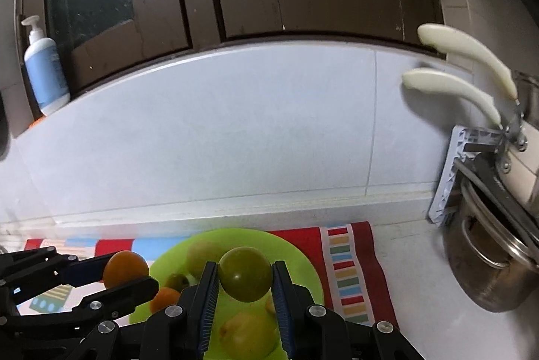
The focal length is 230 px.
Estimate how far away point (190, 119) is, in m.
0.247
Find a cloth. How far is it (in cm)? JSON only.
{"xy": [347, 270], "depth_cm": 25.2}
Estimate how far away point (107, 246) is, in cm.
34.0
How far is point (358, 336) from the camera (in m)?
0.064
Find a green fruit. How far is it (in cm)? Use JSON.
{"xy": [245, 273], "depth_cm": 10.6}
